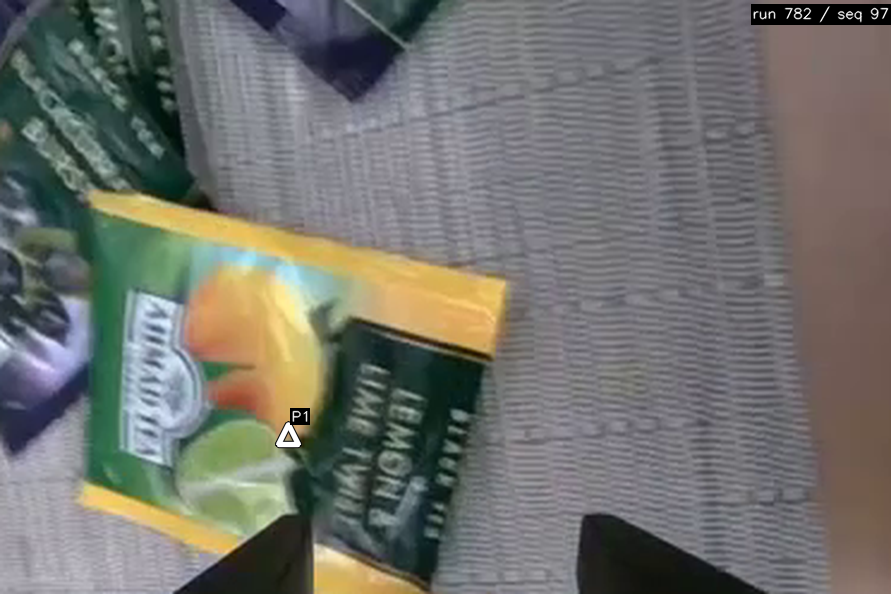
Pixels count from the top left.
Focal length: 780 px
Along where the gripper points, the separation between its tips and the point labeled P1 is 2.8 centimeters.
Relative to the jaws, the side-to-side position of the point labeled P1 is 2.7 centimeters to the left.
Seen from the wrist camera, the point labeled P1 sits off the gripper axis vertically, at 0.5 centimeters up.
